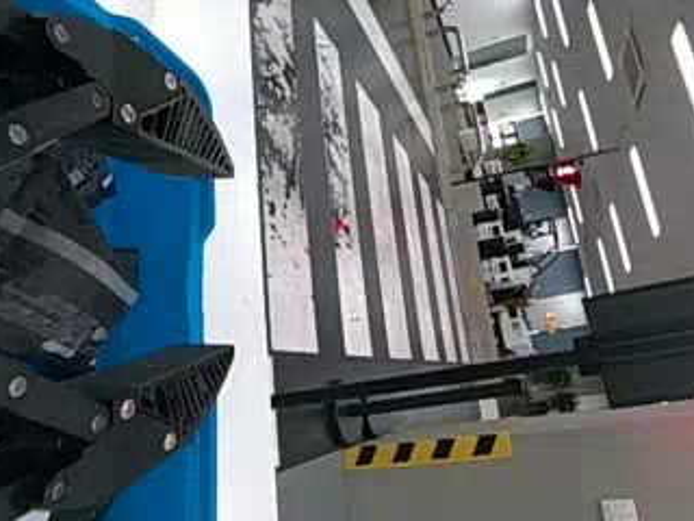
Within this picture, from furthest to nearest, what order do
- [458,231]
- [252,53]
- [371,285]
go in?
1. [458,231]
2. [371,285]
3. [252,53]

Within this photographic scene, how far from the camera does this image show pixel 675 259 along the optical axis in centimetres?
516.7

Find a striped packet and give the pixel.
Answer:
(61, 270)

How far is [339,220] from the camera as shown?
2.874m

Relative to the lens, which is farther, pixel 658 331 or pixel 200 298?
pixel 658 331

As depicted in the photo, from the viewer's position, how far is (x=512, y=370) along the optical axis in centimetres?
136.4

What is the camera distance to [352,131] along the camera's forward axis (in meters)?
3.470

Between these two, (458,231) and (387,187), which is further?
(458,231)

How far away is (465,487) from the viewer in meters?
2.022

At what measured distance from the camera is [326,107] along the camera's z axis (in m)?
3.047

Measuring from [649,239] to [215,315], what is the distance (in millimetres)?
6983

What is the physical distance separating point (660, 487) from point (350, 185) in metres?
2.331

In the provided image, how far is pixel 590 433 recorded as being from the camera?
6.178 feet

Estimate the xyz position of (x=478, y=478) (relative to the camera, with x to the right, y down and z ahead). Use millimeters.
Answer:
(574, 954, 2010)

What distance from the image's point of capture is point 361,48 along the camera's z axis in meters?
4.184

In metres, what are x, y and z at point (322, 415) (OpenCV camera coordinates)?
(-0.111, 0.716, 2.192)

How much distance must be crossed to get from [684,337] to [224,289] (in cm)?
127.8

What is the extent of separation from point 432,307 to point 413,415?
1531 mm
